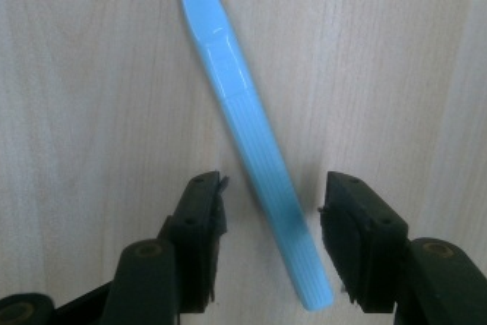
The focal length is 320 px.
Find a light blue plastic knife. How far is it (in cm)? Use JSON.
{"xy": [206, 16], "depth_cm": 9.6}
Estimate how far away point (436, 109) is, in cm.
11.2
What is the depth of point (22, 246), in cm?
11.8
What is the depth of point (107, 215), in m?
0.117
